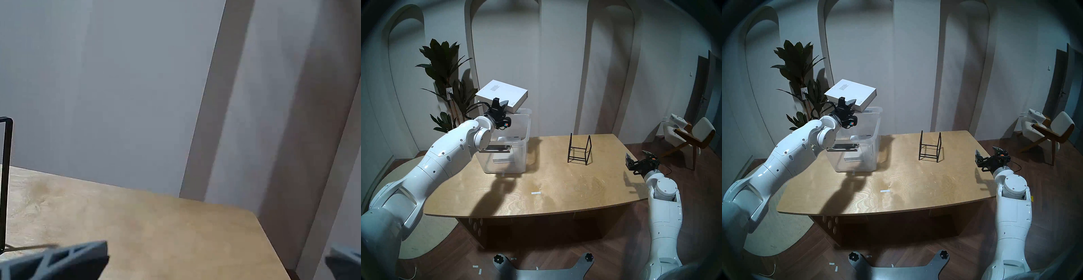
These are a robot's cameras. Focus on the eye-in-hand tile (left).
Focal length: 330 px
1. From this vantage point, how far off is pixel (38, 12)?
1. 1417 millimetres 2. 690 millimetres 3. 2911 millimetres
1. 1417 millimetres
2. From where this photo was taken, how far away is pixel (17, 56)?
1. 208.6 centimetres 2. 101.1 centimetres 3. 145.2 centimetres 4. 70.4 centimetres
3. 145.2 centimetres
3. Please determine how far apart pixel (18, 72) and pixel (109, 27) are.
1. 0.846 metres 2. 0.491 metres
2. 0.491 metres
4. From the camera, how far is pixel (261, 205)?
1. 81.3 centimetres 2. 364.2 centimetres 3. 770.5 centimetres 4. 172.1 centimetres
4. 172.1 centimetres
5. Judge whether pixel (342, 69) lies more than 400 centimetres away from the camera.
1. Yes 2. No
2. No
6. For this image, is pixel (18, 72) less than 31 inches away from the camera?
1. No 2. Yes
1. No
